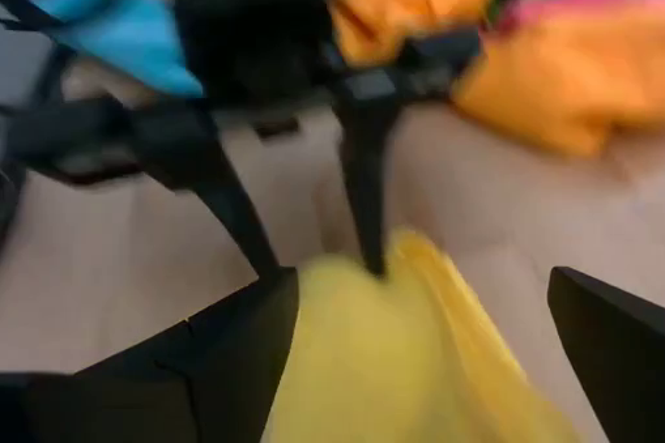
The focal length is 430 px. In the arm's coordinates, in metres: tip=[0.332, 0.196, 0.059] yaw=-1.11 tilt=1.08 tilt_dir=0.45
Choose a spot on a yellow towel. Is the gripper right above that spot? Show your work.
Yellow towel: at (395, 352)
Where the gripper would land: (416, 377)
Error right in the picture ≈ -0.008 m
Error up in the picture ≈ 0.008 m
Picture right, in the arm's axes = (cos(yaw), sin(yaw)) = (cos(-1.11), sin(-1.11)) = (0.445, -0.896)
Picture up, in the arm's axes = (-sin(yaw), cos(yaw)) = (0.896, 0.445)
Move = error right × picture right + error up × picture up = -0.008 × (0.445, -0.896) + 0.008 × (0.896, 0.445) = (0.004, 0.011) m
Target = tip + move = (0.332, 0.196) + (0.004, 0.011) = (0.336, 0.207) m
Length of the move = √(0.004² + 0.011²) = 0.012 m
Lined up (within 0.02 m)? 0.012 < 0.02, so yes
